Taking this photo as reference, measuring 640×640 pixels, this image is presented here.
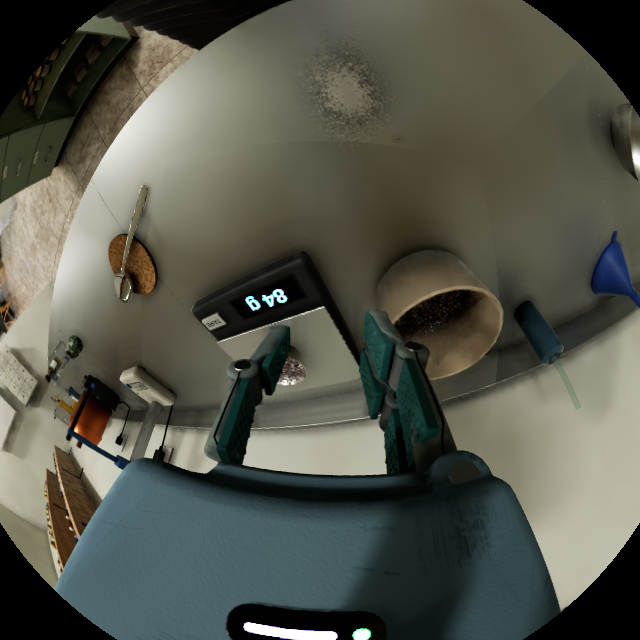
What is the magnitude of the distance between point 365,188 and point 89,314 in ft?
1.91

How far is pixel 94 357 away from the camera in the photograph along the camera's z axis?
459 millimetres

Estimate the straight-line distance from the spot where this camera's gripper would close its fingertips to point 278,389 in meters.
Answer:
0.25

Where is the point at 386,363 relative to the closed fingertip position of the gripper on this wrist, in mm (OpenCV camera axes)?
(26, 0, -33)

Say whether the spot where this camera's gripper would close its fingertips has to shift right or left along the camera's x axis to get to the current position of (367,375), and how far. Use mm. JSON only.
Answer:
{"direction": "right", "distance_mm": 23}

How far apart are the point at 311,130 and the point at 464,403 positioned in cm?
41.3

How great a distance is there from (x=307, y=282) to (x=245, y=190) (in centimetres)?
10.9

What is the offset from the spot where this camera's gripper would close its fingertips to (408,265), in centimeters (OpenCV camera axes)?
(8.0, -7.1, 7.1)

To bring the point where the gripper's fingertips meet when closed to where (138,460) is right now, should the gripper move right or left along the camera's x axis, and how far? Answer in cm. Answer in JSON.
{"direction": "left", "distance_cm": 4.0}

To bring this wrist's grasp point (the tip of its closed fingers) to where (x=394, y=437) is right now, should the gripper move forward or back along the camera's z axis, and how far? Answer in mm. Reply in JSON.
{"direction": "back", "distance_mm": 52}

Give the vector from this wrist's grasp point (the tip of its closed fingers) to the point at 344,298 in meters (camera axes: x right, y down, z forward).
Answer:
(0.025, -0.045, 0.137)

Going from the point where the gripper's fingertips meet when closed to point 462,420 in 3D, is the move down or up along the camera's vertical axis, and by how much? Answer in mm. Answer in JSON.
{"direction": "down", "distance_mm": 138}

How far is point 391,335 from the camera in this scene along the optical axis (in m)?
0.10

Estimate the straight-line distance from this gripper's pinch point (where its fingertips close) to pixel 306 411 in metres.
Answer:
0.33

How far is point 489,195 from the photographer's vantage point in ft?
0.53

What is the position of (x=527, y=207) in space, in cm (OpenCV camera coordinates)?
(23.1, -12.5, 15.6)

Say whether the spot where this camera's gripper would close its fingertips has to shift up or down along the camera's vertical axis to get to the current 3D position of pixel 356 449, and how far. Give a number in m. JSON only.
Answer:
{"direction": "down", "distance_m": 0.197}

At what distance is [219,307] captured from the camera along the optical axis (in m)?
0.25

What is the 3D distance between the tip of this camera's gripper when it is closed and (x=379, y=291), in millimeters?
127

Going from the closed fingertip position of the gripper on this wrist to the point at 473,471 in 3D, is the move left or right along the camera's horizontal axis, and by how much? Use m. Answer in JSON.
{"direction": "right", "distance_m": 0.028}
